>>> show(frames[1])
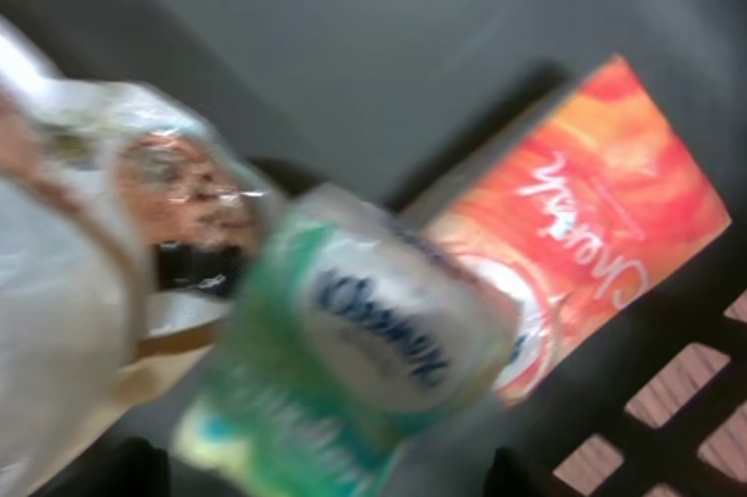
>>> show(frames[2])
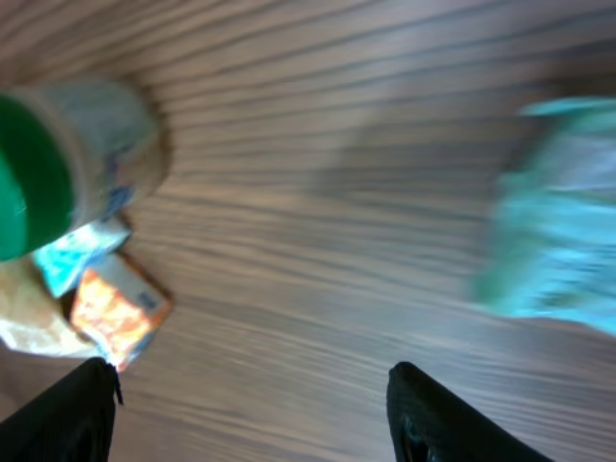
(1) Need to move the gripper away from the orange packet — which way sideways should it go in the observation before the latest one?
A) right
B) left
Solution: B)
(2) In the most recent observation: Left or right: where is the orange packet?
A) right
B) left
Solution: B)
